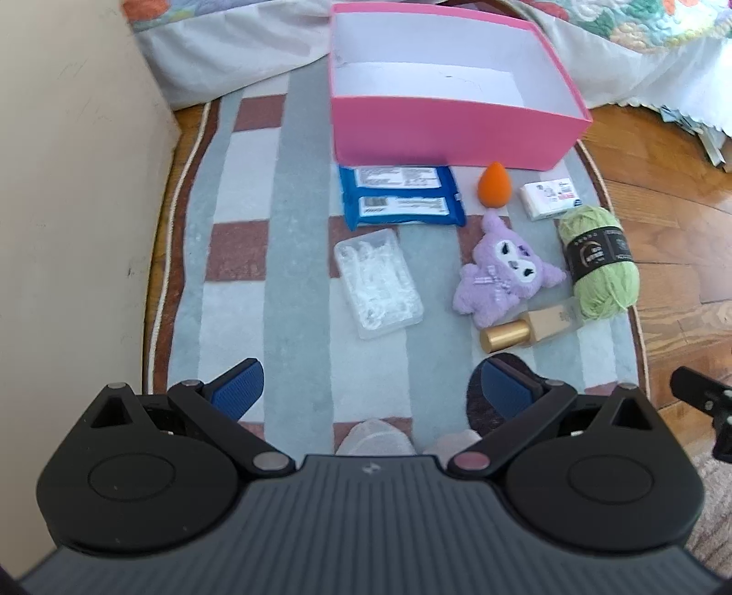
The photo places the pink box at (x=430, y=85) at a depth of 17 inches.
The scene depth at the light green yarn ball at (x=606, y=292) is 11 inches.
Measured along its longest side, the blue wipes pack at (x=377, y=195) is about 5 inches.
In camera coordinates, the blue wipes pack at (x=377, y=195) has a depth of 14 inches.
